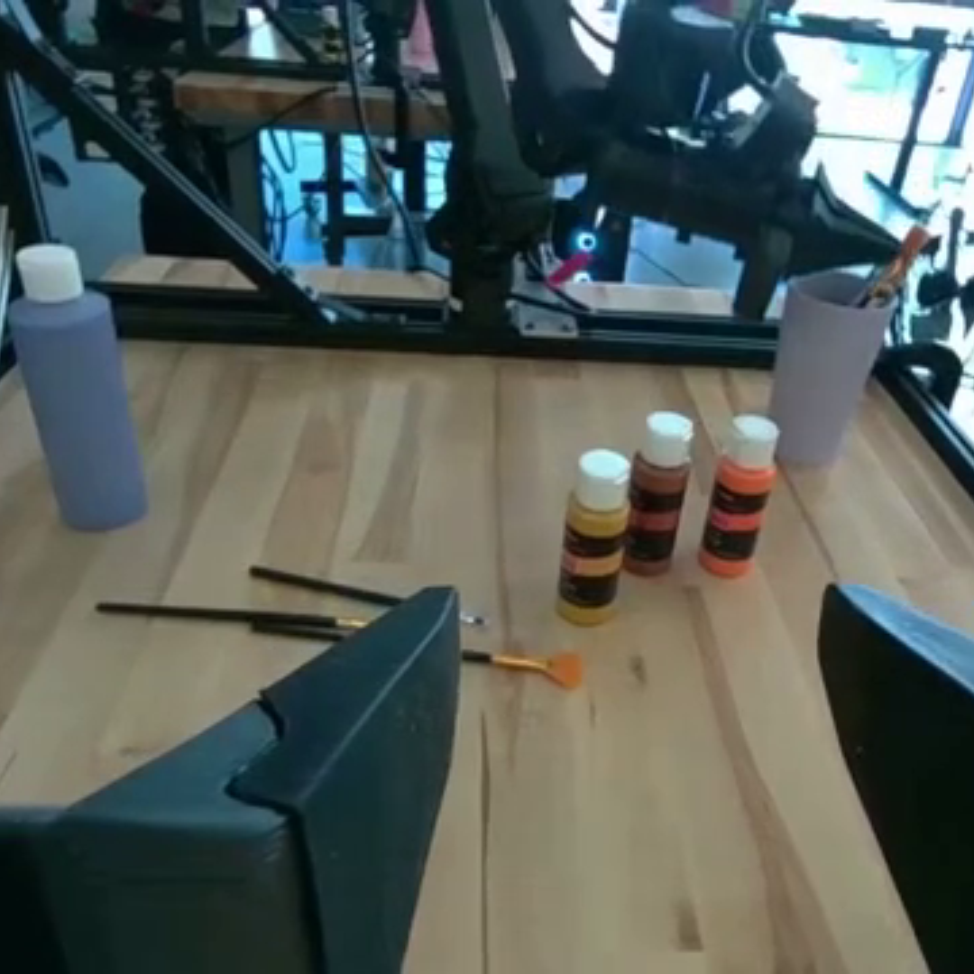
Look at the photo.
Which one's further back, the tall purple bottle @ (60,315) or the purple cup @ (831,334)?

purple cup

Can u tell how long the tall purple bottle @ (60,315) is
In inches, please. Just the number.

6.5

